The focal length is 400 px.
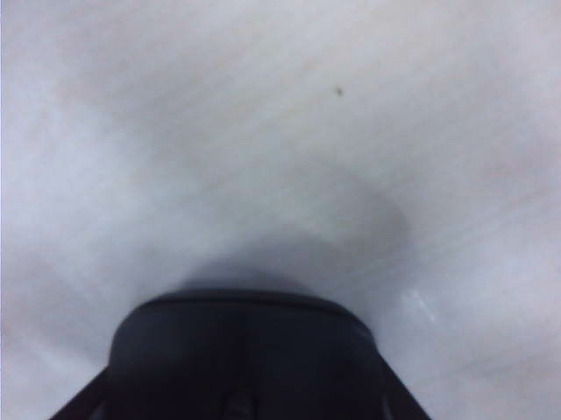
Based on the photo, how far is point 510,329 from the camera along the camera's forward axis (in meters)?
0.096

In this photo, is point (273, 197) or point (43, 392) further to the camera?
point (43, 392)

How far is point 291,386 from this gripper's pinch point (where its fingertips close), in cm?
2.2

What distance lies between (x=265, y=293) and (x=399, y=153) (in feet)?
0.146

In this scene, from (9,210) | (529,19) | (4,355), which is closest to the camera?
(529,19)

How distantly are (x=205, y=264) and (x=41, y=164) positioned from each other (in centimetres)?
4.0

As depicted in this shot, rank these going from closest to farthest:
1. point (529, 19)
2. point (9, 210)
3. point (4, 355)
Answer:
point (529, 19) → point (9, 210) → point (4, 355)

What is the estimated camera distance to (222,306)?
0.080 meters

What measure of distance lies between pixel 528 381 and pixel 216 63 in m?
0.109

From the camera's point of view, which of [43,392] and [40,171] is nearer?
[40,171]

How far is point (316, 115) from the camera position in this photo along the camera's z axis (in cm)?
7.6

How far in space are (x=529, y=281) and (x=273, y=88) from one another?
0.071m

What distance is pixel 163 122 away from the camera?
0.078 m

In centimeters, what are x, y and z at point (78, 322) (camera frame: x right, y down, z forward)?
(-5.2, 2.9, 10.1)

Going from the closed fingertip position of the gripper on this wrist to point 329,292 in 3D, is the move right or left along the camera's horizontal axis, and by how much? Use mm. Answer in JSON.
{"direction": "right", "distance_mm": 19}

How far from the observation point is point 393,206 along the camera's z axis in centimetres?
8.4

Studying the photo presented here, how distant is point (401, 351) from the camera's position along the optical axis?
3.98 inches

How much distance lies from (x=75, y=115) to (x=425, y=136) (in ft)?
0.223

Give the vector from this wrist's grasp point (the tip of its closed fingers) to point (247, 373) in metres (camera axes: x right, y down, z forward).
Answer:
(0.002, -0.006, -0.019)

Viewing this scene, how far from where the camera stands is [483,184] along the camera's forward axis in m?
0.081

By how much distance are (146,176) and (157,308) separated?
0.027 m

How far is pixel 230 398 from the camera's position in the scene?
0.075 m

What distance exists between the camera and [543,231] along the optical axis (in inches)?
3.33

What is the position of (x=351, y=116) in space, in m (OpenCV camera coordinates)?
(0.013, -0.017, 0.076)

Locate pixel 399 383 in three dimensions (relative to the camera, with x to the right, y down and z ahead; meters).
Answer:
(0.025, 0.038, 0.087)
